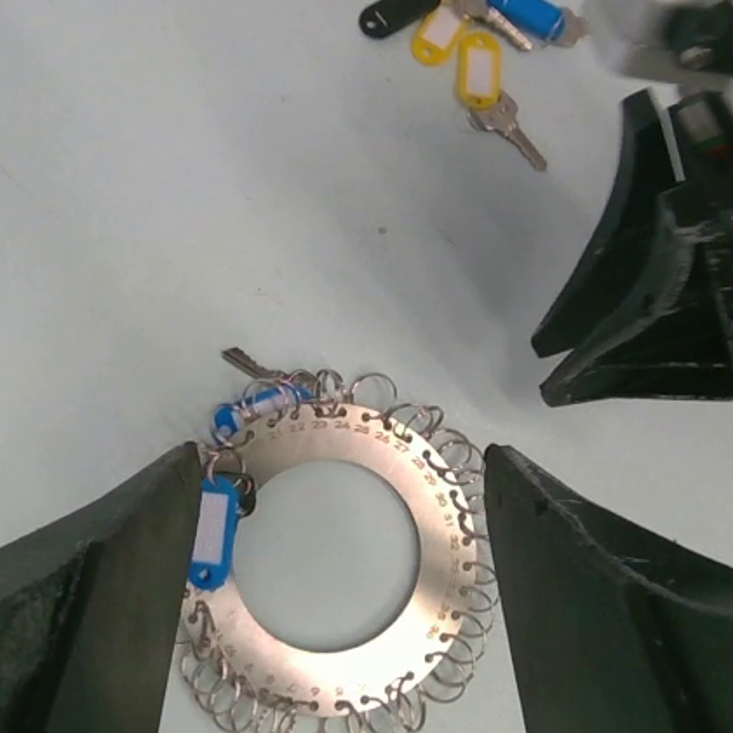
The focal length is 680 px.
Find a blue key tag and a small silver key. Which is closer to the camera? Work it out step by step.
Blue key tag: pixel (211, 559), depth ≈ 29.4 cm
Small silver key: pixel (498, 119), depth ≈ 36.4 cm
Depths: 29.4 < 36.4
Closer: blue key tag
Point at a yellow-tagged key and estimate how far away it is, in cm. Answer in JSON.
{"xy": [477, 61], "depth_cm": 36.7}
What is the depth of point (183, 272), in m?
0.33
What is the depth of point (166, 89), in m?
0.34
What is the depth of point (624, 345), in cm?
26.4
